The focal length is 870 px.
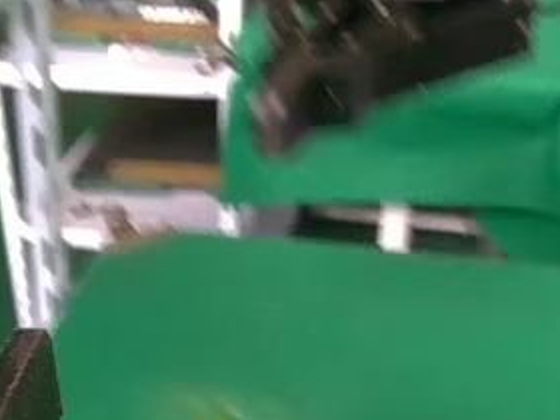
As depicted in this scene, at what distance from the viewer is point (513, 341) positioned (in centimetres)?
68.8

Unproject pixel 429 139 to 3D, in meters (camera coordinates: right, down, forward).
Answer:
(0.211, -0.098, 1.256)

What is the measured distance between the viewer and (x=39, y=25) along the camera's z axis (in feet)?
2.05

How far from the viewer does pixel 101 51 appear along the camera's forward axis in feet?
4.90

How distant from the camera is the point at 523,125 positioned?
3.987 ft

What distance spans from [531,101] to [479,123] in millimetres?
75

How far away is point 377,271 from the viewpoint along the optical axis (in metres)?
0.77

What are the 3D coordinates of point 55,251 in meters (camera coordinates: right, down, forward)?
(-0.172, 0.032, 0.664)

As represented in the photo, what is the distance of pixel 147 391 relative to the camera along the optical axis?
61.0 centimetres

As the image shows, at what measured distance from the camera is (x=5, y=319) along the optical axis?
1.83 m

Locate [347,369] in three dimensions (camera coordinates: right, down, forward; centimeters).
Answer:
(5.0, 12.0, 64.6)

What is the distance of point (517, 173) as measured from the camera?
1.25m

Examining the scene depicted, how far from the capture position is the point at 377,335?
0.69 meters
